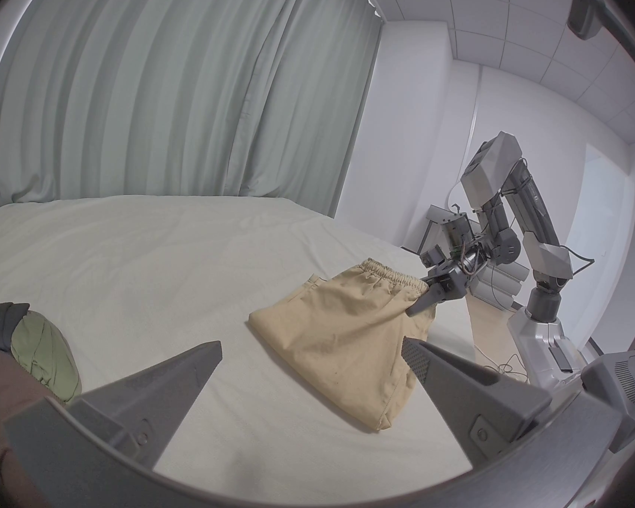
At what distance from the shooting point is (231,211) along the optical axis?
884mm

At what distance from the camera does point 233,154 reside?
1085 millimetres

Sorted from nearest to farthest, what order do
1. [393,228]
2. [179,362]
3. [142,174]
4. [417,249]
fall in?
[179,362], [142,174], [393,228], [417,249]

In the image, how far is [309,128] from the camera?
4.734 feet

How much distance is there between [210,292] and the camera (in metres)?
0.346

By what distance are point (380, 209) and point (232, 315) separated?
80.79 inches

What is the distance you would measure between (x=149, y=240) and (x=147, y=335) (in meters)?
0.346

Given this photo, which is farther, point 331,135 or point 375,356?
point 331,135

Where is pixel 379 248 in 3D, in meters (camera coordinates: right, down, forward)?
(0.323, -0.028, 0.978)

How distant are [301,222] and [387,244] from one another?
1.716 feet

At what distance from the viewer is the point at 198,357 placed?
0.070m

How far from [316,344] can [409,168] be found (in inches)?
84.56

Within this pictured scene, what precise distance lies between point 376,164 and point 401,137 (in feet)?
1.336

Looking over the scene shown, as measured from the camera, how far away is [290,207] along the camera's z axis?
1.350 m

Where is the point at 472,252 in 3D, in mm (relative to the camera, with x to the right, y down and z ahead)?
(287, 0, 304)

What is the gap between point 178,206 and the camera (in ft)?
2.459

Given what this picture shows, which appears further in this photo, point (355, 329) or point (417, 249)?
point (417, 249)

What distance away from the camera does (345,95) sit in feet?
5.027

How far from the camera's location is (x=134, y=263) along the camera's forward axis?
12.83 inches

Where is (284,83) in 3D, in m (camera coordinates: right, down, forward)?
(-0.222, -1.194, 1.059)

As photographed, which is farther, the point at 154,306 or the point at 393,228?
the point at 393,228

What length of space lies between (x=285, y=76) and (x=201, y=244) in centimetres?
133.1

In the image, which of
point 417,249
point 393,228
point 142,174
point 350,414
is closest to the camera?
point 350,414
